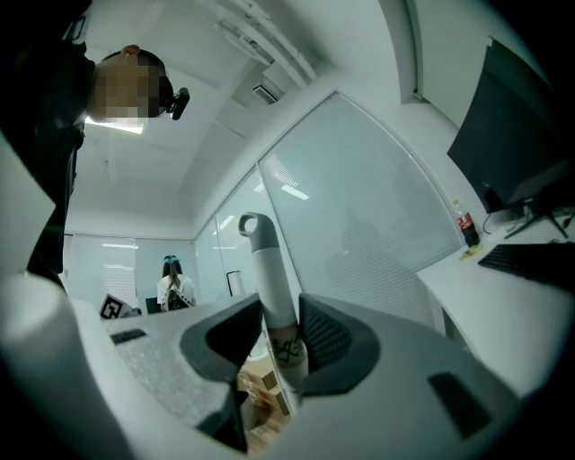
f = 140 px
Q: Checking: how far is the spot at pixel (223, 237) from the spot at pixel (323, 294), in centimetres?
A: 149.1 centimetres
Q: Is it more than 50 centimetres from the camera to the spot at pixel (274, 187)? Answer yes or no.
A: yes
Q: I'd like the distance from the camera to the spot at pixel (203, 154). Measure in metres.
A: 2.140 metres
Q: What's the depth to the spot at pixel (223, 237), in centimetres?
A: 179.8 centimetres
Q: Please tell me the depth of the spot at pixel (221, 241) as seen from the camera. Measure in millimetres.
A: 1824 millimetres
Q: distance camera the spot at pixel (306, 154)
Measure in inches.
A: 42.4 inches
